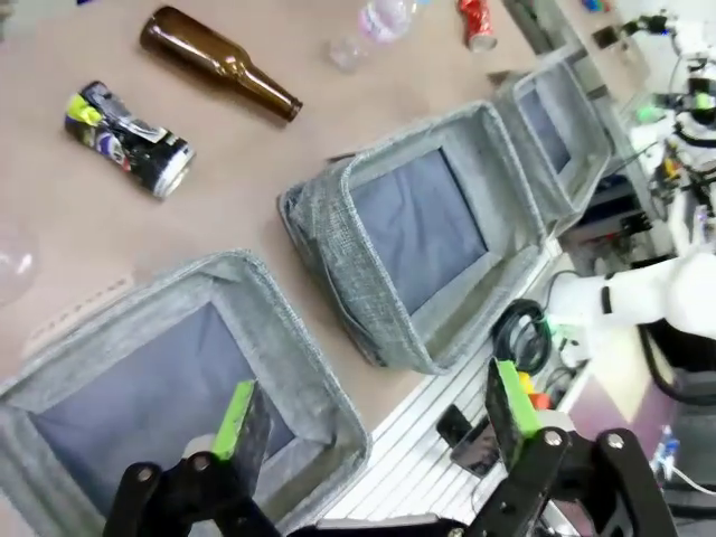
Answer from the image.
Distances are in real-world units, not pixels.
The estimated distance from the spot at 437,201 to the spot at 614,158 is 1508 mm.
Out of the spot at 444,441 and the spot at 396,125, the one further from the camera is the spot at 444,441.
Of the spot at 589,109 and the spot at 101,301, the one sitting further away is the spot at 589,109.
The depth at the spot at 437,201 is 520 mm.
The z-distance from the camera to the spot at 616,184 is 1847 mm.
The distance from the camera to the spot at 614,158 is 1520 mm.
